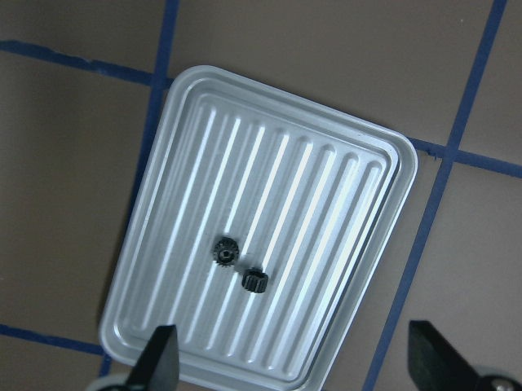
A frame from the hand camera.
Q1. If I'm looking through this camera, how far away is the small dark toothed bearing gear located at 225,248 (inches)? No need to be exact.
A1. I'd say 12 in.

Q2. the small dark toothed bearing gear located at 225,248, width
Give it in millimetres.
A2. The small dark toothed bearing gear located at 225,248: about 19 mm.

